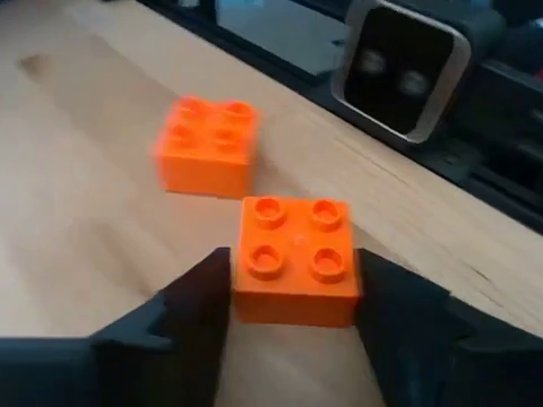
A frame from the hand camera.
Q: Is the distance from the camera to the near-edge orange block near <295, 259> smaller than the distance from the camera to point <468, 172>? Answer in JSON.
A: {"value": true}
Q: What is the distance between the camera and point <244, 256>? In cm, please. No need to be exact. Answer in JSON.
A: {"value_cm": 10}
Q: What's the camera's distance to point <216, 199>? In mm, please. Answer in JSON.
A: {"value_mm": 136}
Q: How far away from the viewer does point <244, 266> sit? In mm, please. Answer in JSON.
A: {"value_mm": 96}
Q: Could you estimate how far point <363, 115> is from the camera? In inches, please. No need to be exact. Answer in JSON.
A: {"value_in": 6}
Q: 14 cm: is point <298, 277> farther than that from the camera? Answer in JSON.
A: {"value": false}
